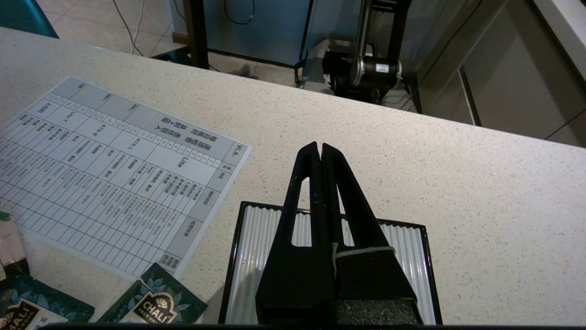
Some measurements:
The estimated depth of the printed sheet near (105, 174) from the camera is 35.5 cm.
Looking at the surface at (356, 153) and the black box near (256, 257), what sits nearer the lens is the black box near (256, 257).
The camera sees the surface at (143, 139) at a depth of 39.1 cm.
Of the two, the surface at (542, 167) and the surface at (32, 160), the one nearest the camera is the surface at (32, 160).
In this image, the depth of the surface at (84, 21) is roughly 166.5 cm.
